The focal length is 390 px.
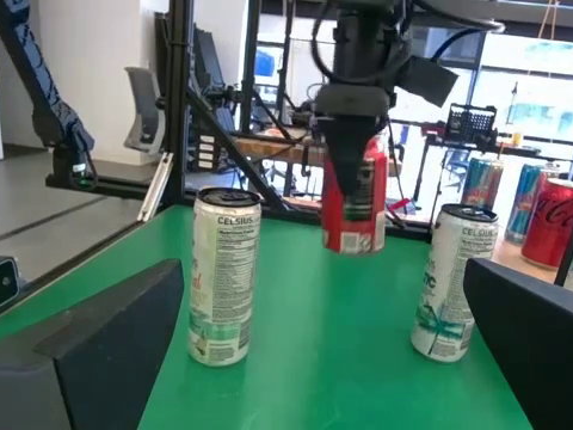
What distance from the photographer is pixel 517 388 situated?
86 mm

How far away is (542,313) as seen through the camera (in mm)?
78

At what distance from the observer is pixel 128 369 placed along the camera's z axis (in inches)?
3.06

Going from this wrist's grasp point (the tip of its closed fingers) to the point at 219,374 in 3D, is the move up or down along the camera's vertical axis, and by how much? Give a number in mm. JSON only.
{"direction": "down", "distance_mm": 130}

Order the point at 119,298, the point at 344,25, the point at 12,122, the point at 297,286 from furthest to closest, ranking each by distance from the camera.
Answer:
the point at 12,122 → the point at 297,286 → the point at 344,25 → the point at 119,298

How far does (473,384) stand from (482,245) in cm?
14.3

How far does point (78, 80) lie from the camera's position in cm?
358.4

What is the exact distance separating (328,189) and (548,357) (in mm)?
308

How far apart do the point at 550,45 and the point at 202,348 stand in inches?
178.67

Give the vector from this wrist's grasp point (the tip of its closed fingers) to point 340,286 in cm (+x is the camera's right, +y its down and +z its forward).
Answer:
(6.6, 8.5, 45.7)

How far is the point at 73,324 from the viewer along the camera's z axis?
68 millimetres

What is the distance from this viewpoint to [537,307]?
3.12 inches

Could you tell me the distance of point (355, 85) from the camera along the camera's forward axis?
32.3cm

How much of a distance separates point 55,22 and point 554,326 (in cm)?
435.8

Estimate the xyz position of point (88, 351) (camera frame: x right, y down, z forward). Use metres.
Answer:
(-0.033, 0.023, 0.065)

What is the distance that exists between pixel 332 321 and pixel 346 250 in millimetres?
130

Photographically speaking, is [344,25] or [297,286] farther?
[297,286]

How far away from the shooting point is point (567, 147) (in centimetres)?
378.5

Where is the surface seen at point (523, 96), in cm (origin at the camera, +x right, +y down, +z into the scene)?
(235.3, -117.8, 375.8)

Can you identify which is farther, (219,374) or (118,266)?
(118,266)

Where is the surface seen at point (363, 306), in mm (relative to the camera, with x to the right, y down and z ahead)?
(103, 122, 517)

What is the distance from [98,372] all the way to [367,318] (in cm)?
45.2

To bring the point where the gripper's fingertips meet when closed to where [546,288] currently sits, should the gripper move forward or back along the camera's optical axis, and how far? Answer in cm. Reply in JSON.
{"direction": "back", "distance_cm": 2.6}

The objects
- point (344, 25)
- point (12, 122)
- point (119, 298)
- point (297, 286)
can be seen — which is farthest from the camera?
point (12, 122)

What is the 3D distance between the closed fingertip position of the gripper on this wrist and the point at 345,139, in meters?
0.255

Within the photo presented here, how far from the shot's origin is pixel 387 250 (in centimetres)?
73.0

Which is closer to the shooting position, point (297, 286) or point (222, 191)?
point (222, 191)
